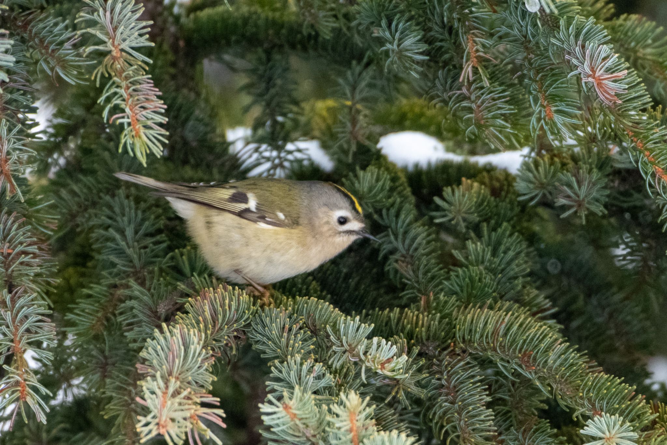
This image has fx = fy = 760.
Q: Estimate the goldcrest bird's real width, not how big it looks in the image.
A: 1.6 inches
Q: How long is the goldcrest bird please?
A: 3.9 inches
